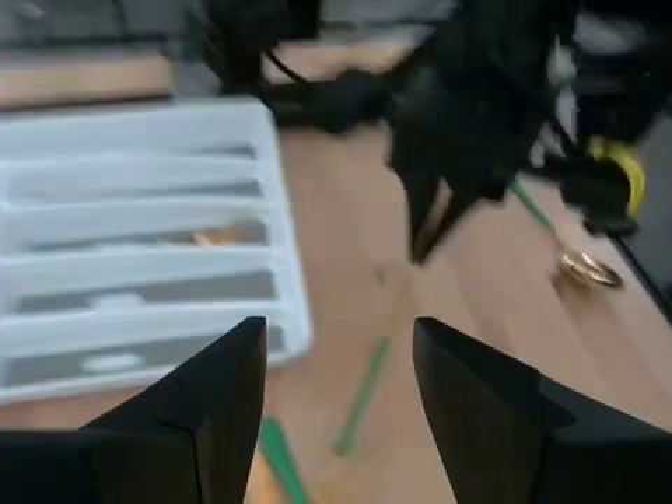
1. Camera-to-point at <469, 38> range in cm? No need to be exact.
approximately 22 cm
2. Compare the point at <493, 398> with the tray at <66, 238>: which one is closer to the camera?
the point at <493, 398>
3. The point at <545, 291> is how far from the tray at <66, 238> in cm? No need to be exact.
approximately 45 cm
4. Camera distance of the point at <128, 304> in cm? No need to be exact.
approximately 38 cm
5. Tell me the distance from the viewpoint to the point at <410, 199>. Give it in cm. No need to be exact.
approximately 28 cm
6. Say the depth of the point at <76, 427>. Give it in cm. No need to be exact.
approximately 32 cm
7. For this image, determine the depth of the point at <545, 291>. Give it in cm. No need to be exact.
approximately 44 cm
